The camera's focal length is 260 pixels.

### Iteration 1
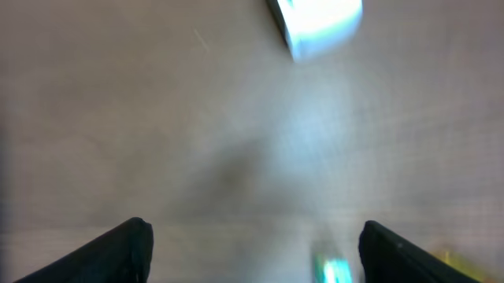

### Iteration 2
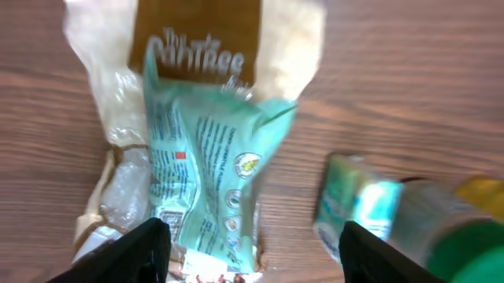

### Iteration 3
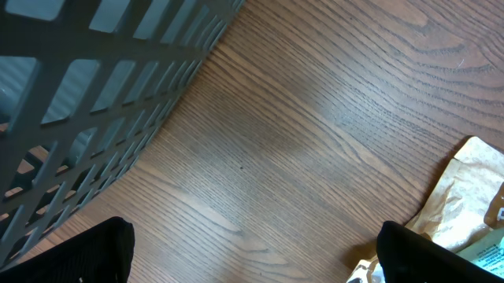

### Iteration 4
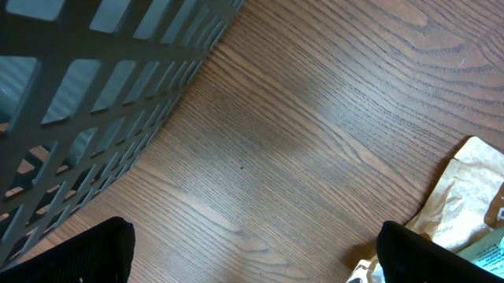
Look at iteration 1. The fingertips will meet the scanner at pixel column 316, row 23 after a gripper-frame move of 6.9 cm right, 6.7 cm up and 23.1 cm forward.
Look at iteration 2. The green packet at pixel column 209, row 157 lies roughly 3.9 cm from the fingertips.
